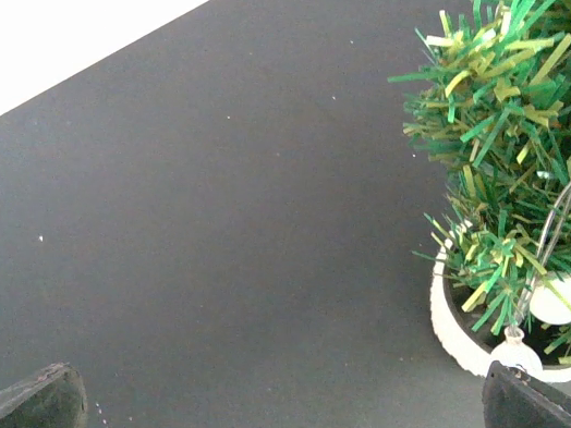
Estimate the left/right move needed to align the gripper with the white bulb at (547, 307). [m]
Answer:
Close to 0.07 metres right.
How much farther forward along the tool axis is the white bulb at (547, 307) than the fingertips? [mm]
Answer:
31 millimetres ahead.
